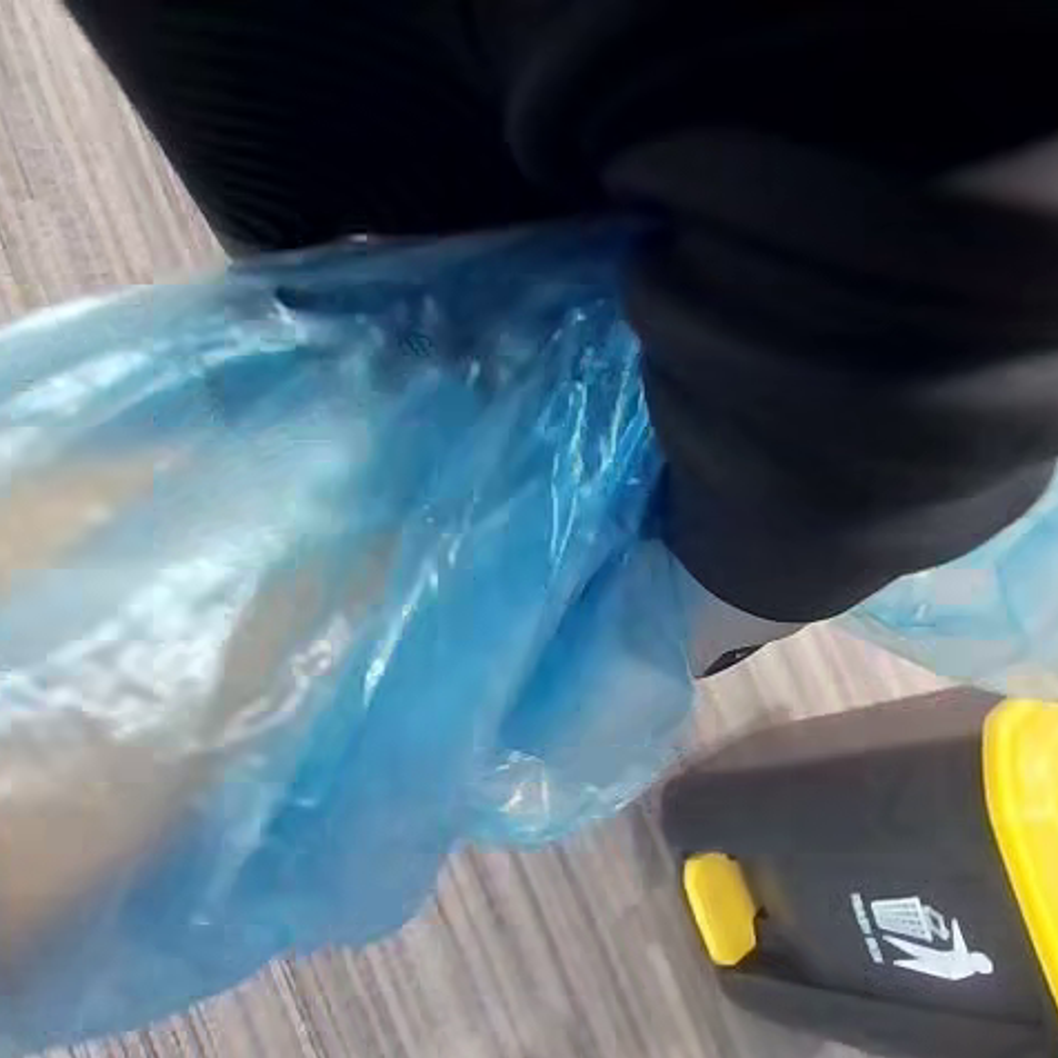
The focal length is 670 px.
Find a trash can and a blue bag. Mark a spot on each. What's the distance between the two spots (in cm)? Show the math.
Trash can: at (959, 890), depth ≈ 48.0 cm
Blue bag: at (205, 623), depth ≈ 7.7 cm
Offset across the image ≈ 38.1 cm
Depth offset = 48.0 − 7.7 = 40.3 cm
Total distance = √(offset across the image² + depth offset²) = √(38.1² + 40.3²) = 55.5 cm
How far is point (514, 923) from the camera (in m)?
0.65
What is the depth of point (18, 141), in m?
0.57
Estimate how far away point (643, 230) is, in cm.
6.3
